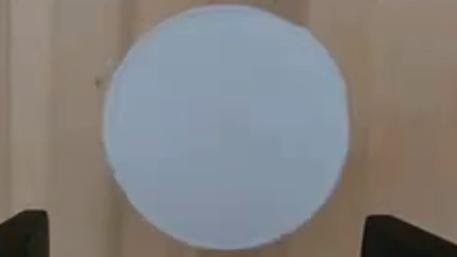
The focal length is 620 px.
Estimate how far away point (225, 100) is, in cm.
11.2
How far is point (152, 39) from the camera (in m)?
0.113
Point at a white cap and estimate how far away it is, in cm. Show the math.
Position in the image: (227, 104)
Edges: (104, 127), (348, 127)
Apparent span = 348 - 104 = 244 px
Real span ~ 4.4 cm
Depth = focal length * real span / apparent span = 620 * 4.4 / 244 = 11.2 cm
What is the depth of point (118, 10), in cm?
17.9
